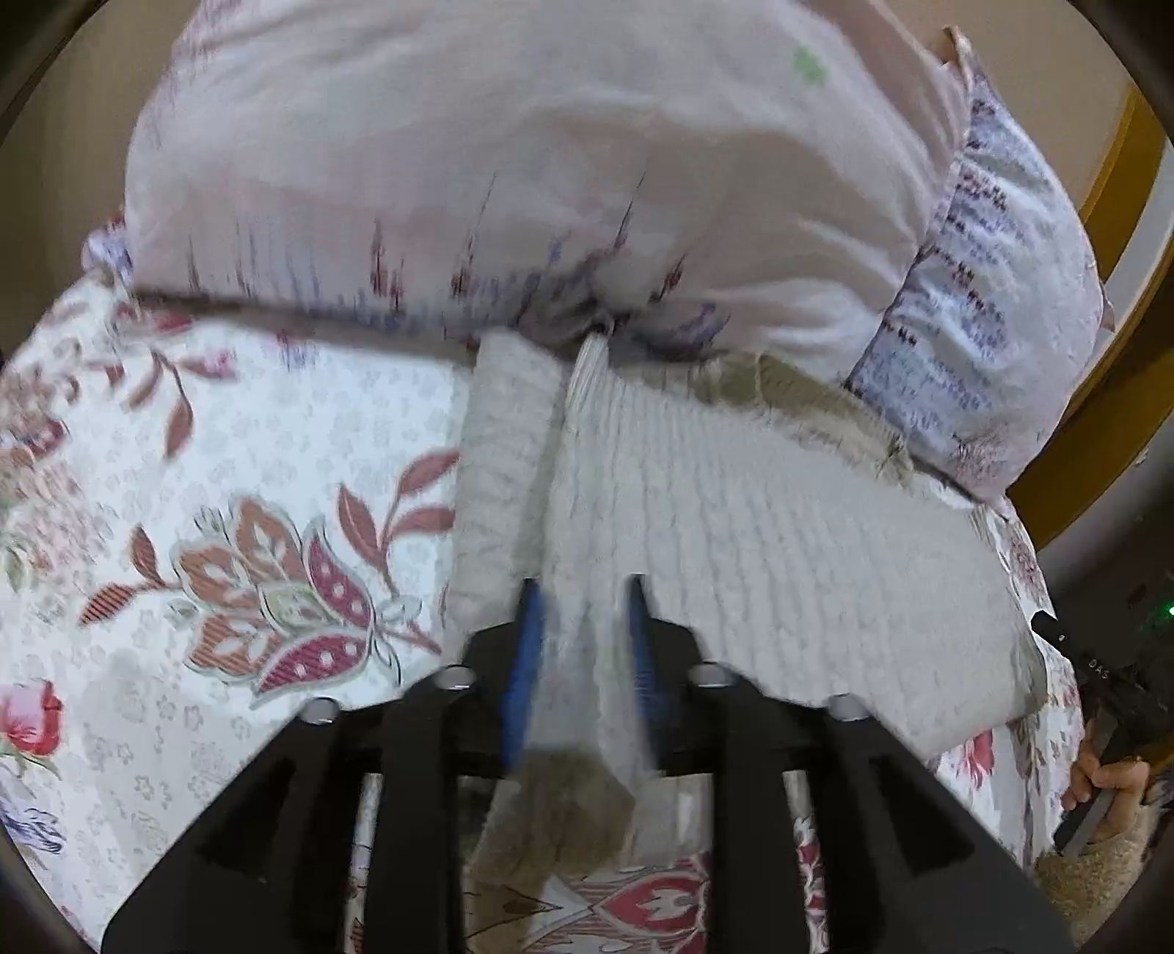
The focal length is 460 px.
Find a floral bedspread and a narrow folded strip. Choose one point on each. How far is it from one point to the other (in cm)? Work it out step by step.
Floral bedspread: pixel (243, 470), depth ≈ 14.2 cm
Narrow folded strip: pixel (499, 470), depth ≈ 16.9 cm
Gap across the image ≈ 10.2 cm
Depth gap = 16.9 − 14.2 = 2.7 cm
Total distance = √(gap across the image² + depth gap²) = √(10.2² + 2.7²) = 10.6 cm
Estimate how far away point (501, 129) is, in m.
0.13
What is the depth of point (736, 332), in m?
0.24
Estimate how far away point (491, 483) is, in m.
0.17
